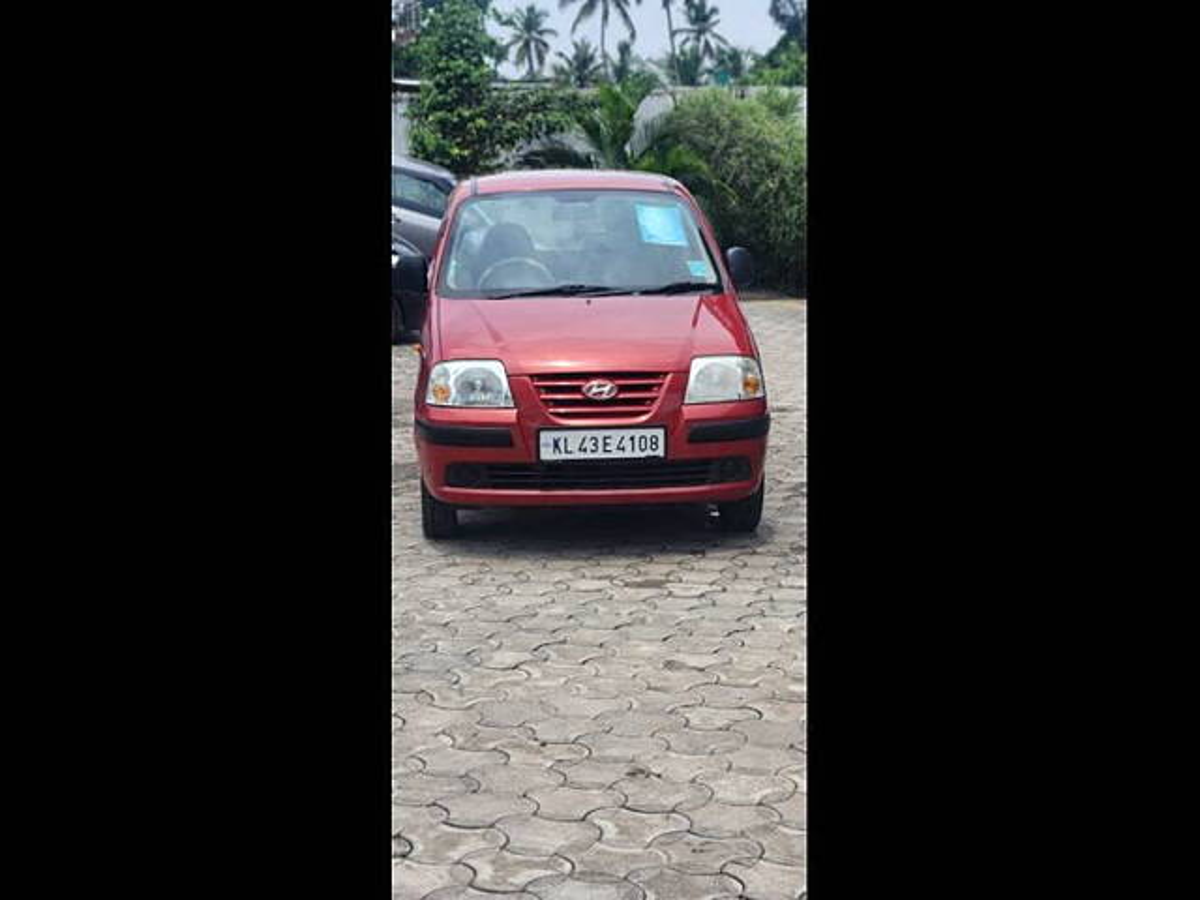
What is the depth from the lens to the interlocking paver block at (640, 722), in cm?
520.3
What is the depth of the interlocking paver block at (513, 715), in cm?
534.4
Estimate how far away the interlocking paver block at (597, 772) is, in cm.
472.7
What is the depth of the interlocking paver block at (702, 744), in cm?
500.0
